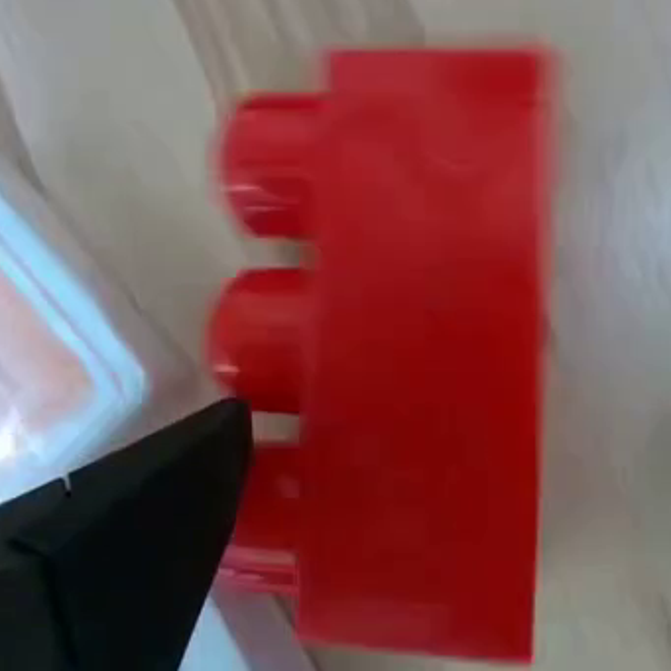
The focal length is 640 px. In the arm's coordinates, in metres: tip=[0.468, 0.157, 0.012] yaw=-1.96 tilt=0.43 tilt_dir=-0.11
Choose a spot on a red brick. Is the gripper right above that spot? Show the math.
Red brick: pixel (406, 337)
Spot straight below the gripper: (488, 427)
Error right in the image ≈ -0.012 m
Error up in the image ≈ 0.014 m
Image right, in the arm's axes = (cos(yaw), sin(yaw)) = (cos(-1.96), sin(-1.96)) = (-0.379, -0.925)
Image up, in the arm's axes = (-sin(yaw), cos(yaw)) = (0.925, -0.379)
Move = error right × image right + error up × image up = -0.012 × (-0.379, -0.925) + 0.014 × (0.925, -0.379) = (0.017, 0.006) m
Goal = tip + move = (0.468, 0.157) + (0.017, 0.006) = (0.485, 0.163) m
Distance to move = √(0.017² + 0.006²) = 0.018 m
Lined up (within 0.02 m)? 0.018 < 0.02, so yes
